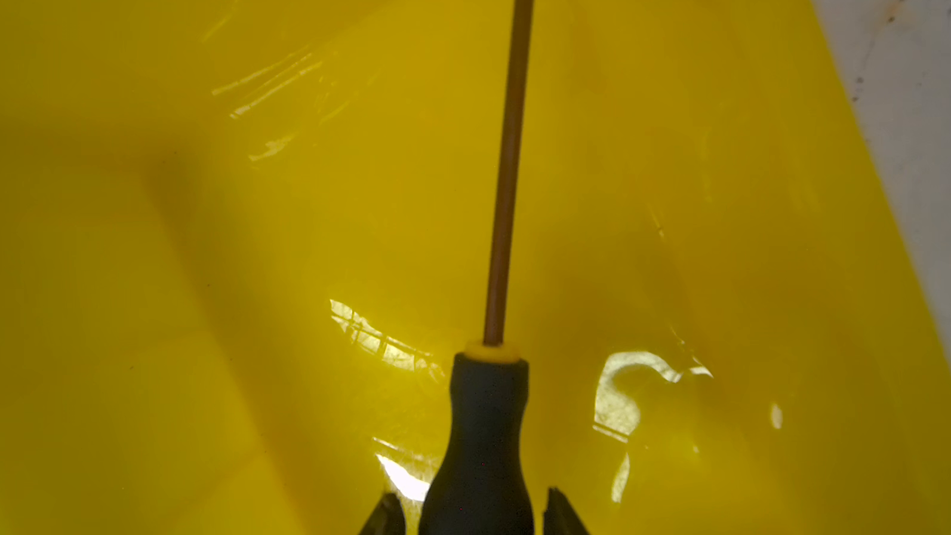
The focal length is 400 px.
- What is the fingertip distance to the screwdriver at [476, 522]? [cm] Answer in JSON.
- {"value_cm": 2.2}
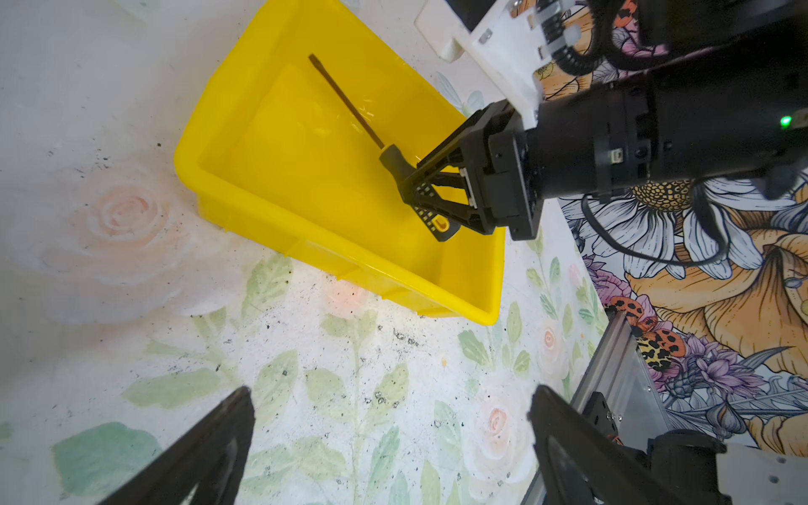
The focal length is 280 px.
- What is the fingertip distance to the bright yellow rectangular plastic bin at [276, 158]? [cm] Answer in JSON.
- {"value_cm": 21.4}
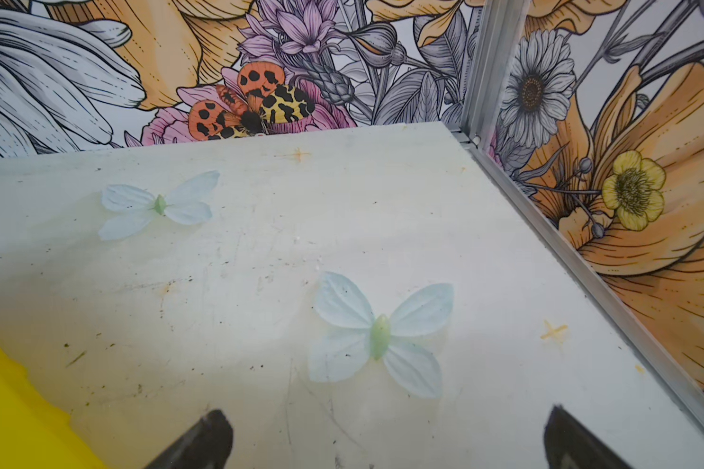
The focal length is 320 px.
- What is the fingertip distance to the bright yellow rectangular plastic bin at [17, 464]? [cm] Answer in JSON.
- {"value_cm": 11.7}
